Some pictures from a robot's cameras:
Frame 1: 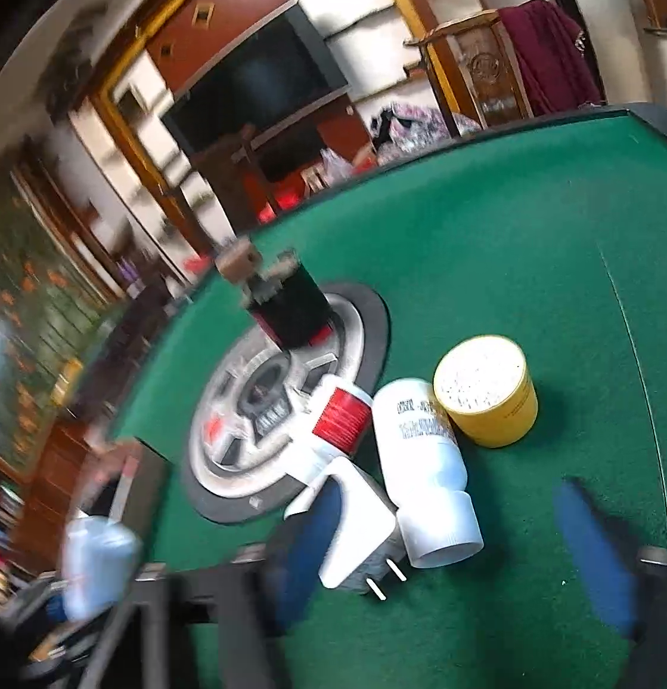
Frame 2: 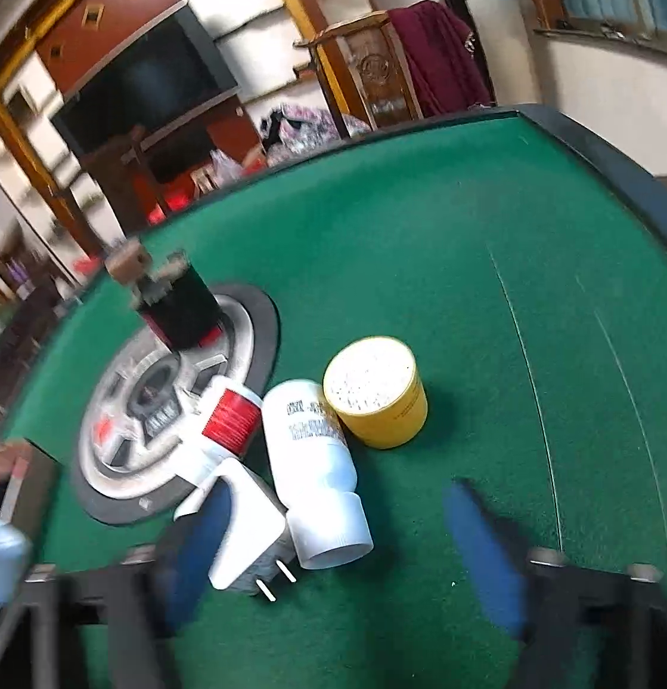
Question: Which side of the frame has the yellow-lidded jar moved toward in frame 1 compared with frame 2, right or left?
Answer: right

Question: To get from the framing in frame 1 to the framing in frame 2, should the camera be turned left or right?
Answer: right

